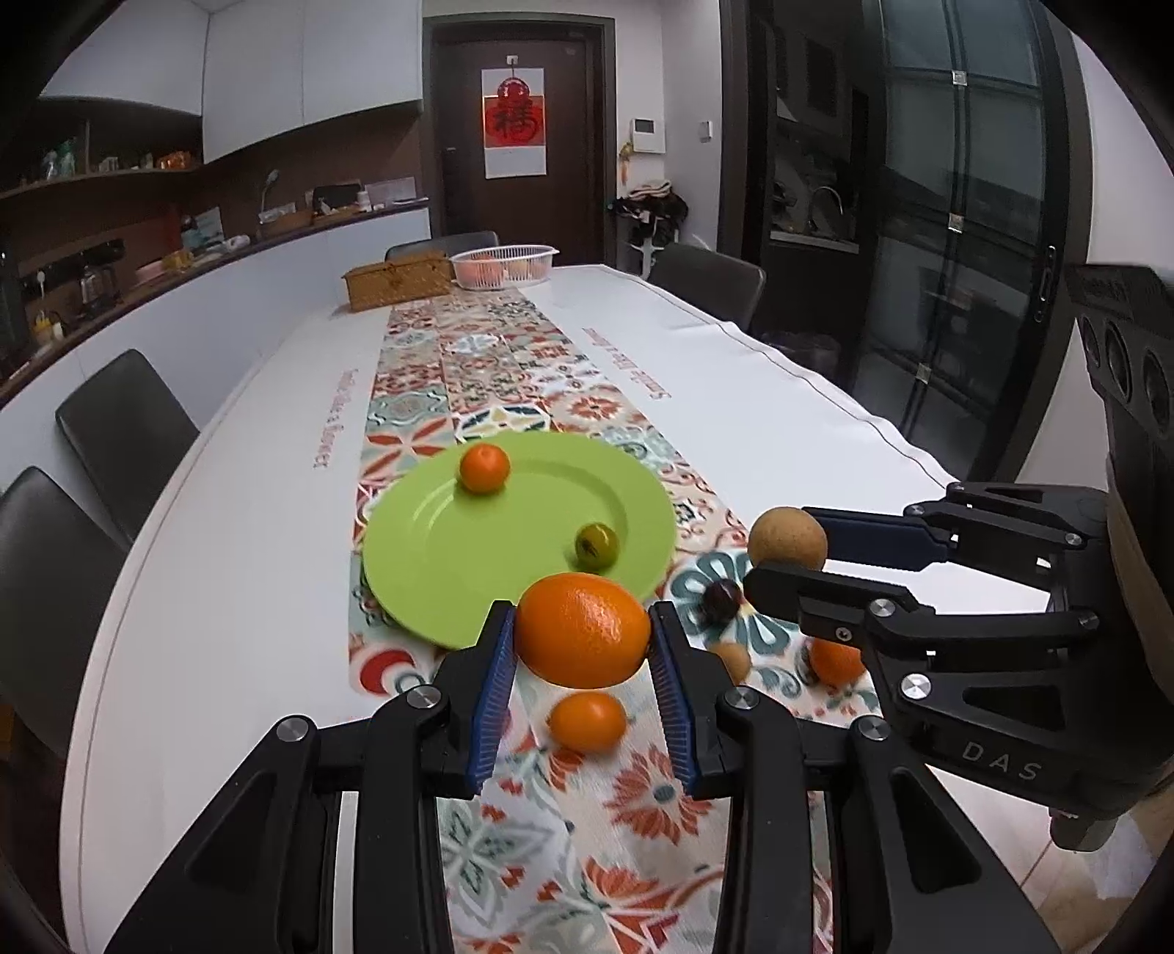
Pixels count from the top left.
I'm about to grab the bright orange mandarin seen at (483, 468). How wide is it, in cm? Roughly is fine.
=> roughly 4 cm
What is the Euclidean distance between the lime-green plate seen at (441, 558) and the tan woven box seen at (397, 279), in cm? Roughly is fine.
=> Somewhere around 90 cm.
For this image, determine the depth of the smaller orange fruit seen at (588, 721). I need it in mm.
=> About 194 mm from the camera.
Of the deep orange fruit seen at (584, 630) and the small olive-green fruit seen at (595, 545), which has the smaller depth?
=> The deep orange fruit is closest.
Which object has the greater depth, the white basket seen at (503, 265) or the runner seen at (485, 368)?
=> My answer is the white basket.
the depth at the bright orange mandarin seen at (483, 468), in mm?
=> Roughly 341 mm.
